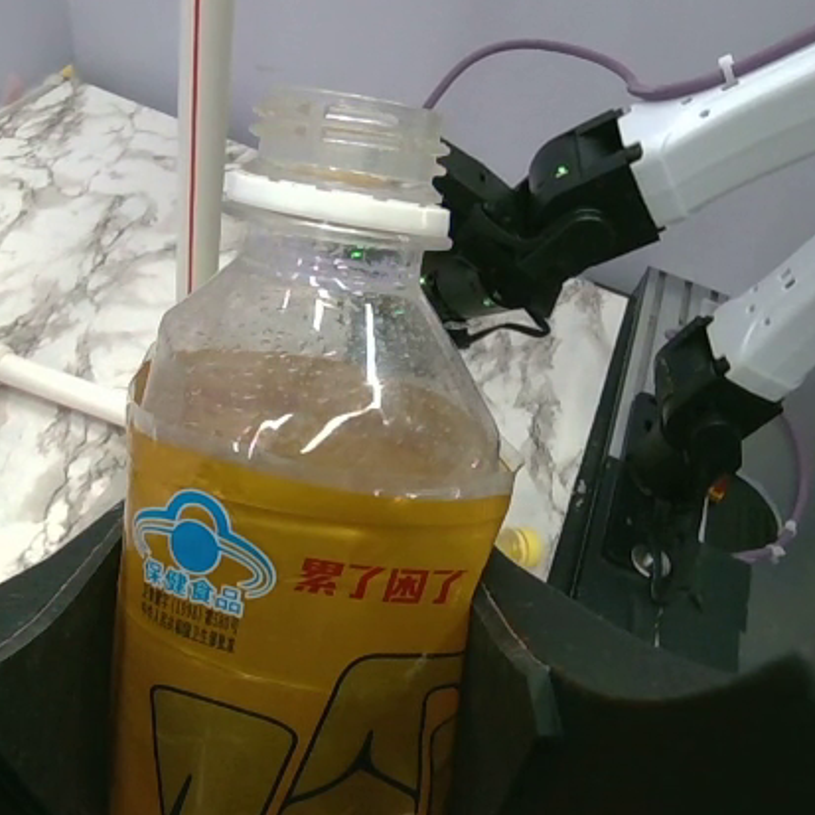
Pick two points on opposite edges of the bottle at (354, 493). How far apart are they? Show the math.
Real size: about 4.9 cm
Edge pixels: (129, 481), (507, 502)
Size in pixels = sqrt((507 - 129)^2 + (502 - 481)^2) = 379 px
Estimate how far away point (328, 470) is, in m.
0.089
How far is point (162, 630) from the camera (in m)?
0.098
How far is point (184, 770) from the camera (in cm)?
10.1
